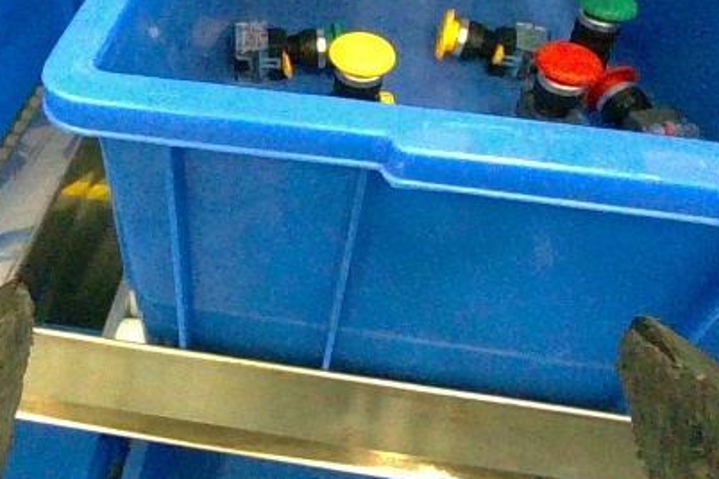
Which way is the red button at pixel <567, 63> from the gripper, left or right? right
Estimate how far from the lens the red button at pixel <567, 63> is. Use centimetres. Number only. 45.2
If the hand keeps moving straight where it points, how far until the fingertips are level with the yellow button at pixel <360, 54> in centimetres? Number only. 32.7
is the gripper right of the box at pixel <440, 240>
(Y/N) N
Operator check: the yellow button at pixel <360, 54> left or right of TCP? right
Camera-to-box at pixel <440, 240> range in centimetres? Number only. 25.2
